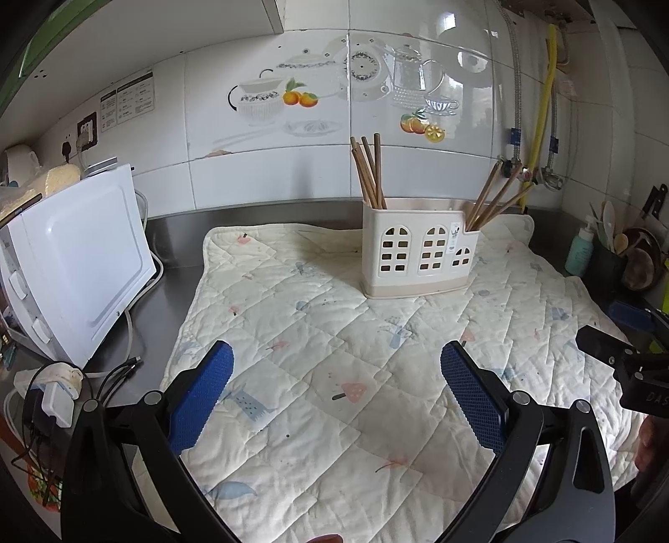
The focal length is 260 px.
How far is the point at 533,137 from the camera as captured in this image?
44.9 centimetres

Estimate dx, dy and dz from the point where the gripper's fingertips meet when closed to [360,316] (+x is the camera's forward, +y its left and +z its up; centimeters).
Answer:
(23.2, -3.3, -3.1)

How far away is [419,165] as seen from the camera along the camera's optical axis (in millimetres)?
487

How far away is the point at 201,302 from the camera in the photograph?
38.8 cm

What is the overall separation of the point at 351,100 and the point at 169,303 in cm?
51.1

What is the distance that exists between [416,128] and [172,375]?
587mm

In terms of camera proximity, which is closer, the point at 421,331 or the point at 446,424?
the point at 446,424

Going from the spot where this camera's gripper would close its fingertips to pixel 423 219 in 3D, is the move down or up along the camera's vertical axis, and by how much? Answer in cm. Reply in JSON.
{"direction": "up", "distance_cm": 10.6}

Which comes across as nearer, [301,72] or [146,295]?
[301,72]

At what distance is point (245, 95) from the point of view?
38.4 cm

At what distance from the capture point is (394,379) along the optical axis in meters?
0.266

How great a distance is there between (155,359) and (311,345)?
9.11 inches

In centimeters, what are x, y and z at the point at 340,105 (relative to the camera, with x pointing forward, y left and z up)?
(41.5, -0.5, 31.1)

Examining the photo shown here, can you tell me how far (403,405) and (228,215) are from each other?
1.502 ft

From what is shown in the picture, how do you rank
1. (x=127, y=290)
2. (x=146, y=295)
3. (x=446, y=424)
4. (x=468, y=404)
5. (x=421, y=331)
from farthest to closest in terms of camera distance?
(x=146, y=295) > (x=127, y=290) > (x=421, y=331) > (x=446, y=424) > (x=468, y=404)

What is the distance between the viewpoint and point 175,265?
517mm

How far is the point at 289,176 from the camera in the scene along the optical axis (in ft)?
1.566

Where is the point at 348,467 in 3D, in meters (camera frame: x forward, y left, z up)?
(0.178, -0.010, -0.174)

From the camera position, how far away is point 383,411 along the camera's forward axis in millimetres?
230

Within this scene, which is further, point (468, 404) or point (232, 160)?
point (232, 160)

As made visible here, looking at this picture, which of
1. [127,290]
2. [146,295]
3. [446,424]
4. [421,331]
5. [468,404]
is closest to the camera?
[468,404]

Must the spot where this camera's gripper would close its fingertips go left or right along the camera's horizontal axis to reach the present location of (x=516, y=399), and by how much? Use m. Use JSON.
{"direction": "right", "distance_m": 0.054}

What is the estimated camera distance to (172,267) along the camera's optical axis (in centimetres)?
51.5

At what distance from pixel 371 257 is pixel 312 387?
0.200m

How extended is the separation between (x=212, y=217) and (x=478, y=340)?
528 mm

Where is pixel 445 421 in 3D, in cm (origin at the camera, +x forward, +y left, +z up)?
(21.2, -11.0, -15.3)

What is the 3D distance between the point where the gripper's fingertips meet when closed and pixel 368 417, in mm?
150
